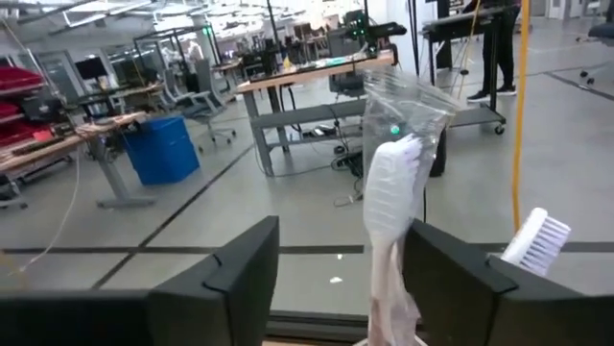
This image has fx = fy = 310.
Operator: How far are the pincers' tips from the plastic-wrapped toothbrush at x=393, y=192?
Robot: About 2.6 centimeters
